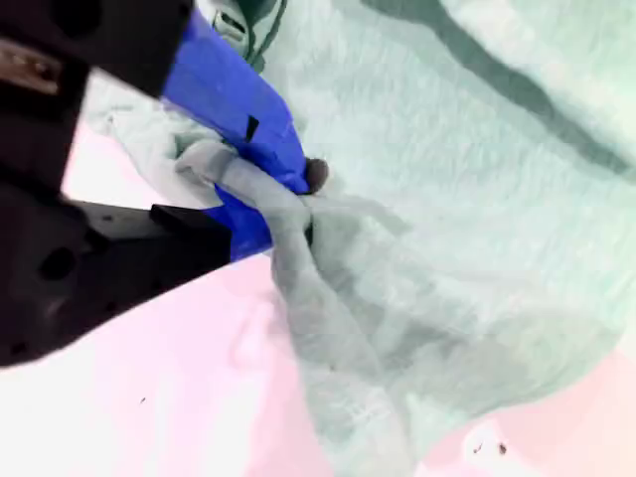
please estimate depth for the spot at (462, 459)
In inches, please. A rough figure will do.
5 in
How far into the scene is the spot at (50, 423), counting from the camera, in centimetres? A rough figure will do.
26 cm
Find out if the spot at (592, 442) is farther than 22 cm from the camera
No
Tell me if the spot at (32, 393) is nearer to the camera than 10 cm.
No
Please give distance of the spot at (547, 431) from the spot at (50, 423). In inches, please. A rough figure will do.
12 in
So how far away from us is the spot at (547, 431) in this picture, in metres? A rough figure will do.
0.11 m
